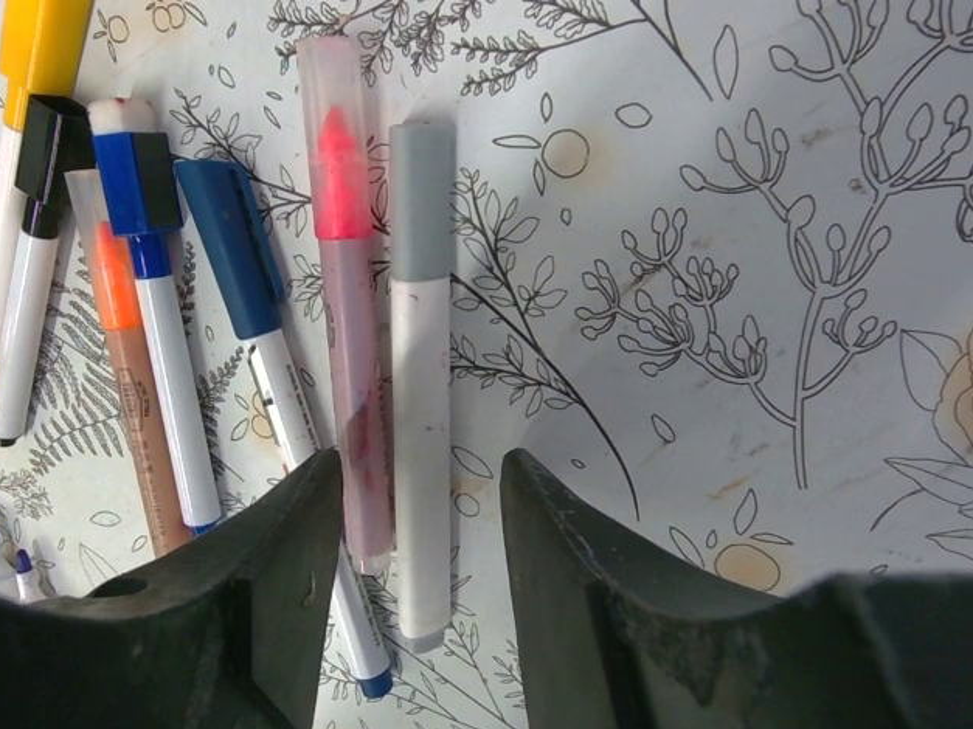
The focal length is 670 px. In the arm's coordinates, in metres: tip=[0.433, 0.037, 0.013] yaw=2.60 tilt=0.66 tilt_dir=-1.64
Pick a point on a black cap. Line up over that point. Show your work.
Black cap: pixel (58, 135)
Where the gripper would land: (425, 456)
Offset right in the image ≈ -0.088 m
Offset up in the image ≈ 0.071 m
Image right, in the arm's axes = (cos(yaw), sin(yaw)) = (cos(2.60), sin(2.60)) = (-0.857, 0.516)
Image up, in the arm's axes = (-sin(yaw), cos(yaw)) = (-0.516, -0.857)
Move = offset right × image right + offset up × image up = -0.088 × (-0.857, 0.516) + 0.071 × (-0.516, -0.857) = (0.039, -0.106) m
Goal = tip + move = (0.433, 0.037) + (0.039, -0.106) = (0.472, -0.069) m
Distance to move = √(0.039² + (-0.106)²) = 0.113 m
Already lined up (within 0.02 m)? 0.113 ≥ 0.02, so no
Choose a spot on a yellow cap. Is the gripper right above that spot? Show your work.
Yellow cap: pixel (45, 70)
Where the gripper would land: (425, 456)
Offset right in the image ≈ -0.091 m
Offset up in the image ≈ 0.085 m
Image right, in the arm's axes = (cos(yaw), sin(yaw)) = (cos(2.60), sin(2.60)) = (-0.857, 0.516)
Image up, in the arm's axes = (-sin(yaw), cos(yaw)) = (-0.516, -0.857)
Move = offset right × image right + offset up × image up = -0.091 × (-0.857, 0.516) + 0.085 × (-0.516, -0.857) = (0.034, -0.120) m
Goal = tip + move = (0.433, 0.037) + (0.034, -0.120) = (0.467, -0.083) m
Distance to move = √(0.034² + (-0.120)²) = 0.125 m
Lined up (within 0.02 m)? 0.125 ≥ 0.02, so no
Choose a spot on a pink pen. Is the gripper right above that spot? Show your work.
Pink pen: pixel (328, 55)
Where the gripper would land: (425, 456)
Offset right in the image ≈ -0.019 m
Offset up in the image ≈ 0.084 m
Image right, in the arm's axes = (cos(yaw), sin(yaw)) = (cos(2.60), sin(2.60)) = (-0.857, 0.516)
Image up, in the arm's axes = (-sin(yaw), cos(yaw)) = (-0.516, -0.857)
Move = offset right × image right + offset up × image up = -0.019 × (-0.857, 0.516) + 0.084 × (-0.516, -0.857) = (-0.027, -0.082) m
Goal = tip + move = (0.433, 0.037) + (-0.027, -0.082) = (0.406, -0.045) m
Distance to move = √((-0.027)² + (-0.082)²) = 0.086 m
Lined up (within 0.02 m)? 0.086 ≥ 0.02, so no
